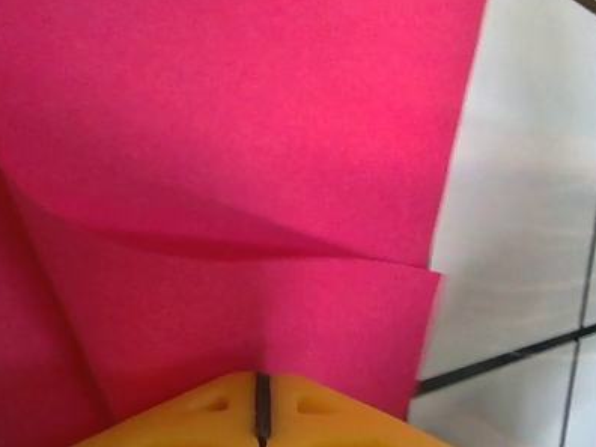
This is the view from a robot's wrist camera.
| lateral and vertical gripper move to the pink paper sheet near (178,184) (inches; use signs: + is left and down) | +0.5, -1.4 |
